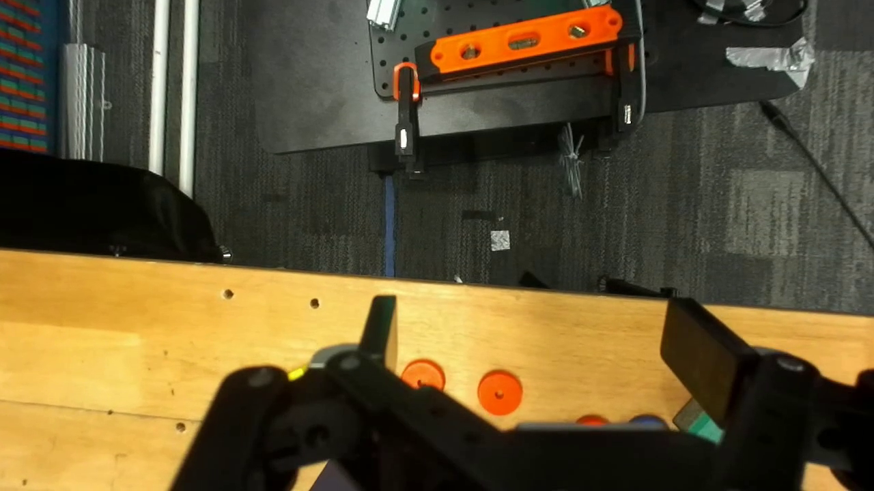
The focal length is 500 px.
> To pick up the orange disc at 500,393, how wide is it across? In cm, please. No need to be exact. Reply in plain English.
4 centimeters
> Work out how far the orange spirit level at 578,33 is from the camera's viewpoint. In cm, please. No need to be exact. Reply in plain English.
Around 48 centimeters.
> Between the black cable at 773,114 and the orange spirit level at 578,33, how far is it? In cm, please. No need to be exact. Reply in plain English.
101 centimeters or so.
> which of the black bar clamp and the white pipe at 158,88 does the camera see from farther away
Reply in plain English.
The white pipe is the more distant one.
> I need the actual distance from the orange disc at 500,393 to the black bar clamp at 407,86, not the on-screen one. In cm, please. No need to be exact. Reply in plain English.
Close to 31 centimeters.
